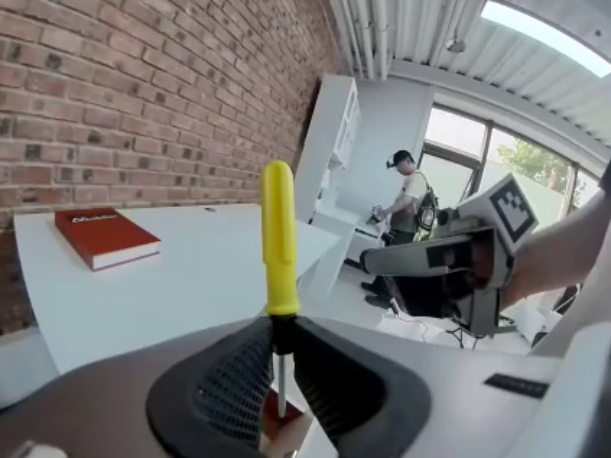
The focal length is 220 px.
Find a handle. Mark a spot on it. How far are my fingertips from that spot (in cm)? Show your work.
Where the fingertips would meet: pixel (294, 310), depth ≈ 11.0 cm
Handle: pixel (278, 234), depth ≈ 11.5 cm
Forward = object depth − fingertip depth = 11.5 − 11.0 = 0.5 cm
Right of the fingertips ≈ -0.9 cm
Down from the fingertips ≈ -4.0 cm
Distance = √(forward² + right² + down²) = √(0.5² + (-0.9)² + (-4.0)²) = 4.1 cm
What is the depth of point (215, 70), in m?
0.836
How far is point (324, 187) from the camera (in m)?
1.872
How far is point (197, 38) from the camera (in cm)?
68.7
